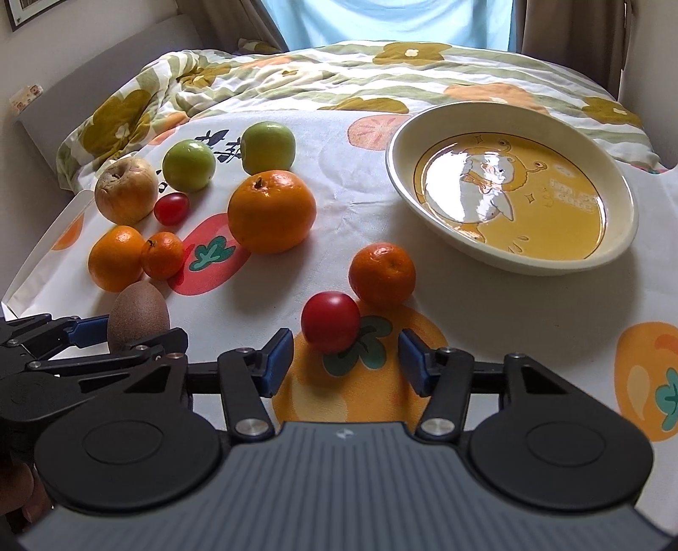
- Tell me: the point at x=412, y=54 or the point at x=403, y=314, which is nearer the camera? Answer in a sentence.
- The point at x=403, y=314 is closer.
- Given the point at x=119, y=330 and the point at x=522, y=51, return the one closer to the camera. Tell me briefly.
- The point at x=119, y=330, it seems.
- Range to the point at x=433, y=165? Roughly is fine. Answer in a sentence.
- I'd estimate 24 centimeters.
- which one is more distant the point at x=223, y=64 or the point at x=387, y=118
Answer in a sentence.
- The farther one is the point at x=223, y=64.
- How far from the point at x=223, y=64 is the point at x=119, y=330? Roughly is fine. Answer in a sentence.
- That's roughly 142 centimeters.
